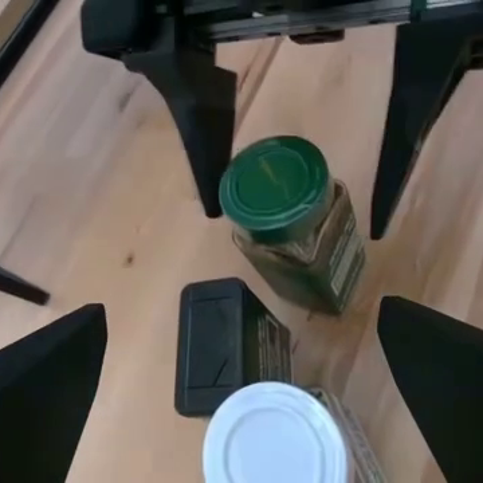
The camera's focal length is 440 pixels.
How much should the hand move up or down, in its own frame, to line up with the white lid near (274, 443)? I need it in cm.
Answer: 4.5cm down.
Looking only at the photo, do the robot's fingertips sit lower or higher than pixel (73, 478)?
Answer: Higher.
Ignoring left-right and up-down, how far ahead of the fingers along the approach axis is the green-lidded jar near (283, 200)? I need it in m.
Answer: 0.065m.
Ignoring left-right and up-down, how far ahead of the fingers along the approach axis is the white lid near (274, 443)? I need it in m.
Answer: 0.005m.
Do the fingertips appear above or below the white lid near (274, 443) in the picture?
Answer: Above.
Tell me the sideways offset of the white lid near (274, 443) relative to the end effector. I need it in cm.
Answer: 1.2cm to the right.
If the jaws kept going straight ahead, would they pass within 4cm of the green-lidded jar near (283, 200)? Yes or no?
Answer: Yes.
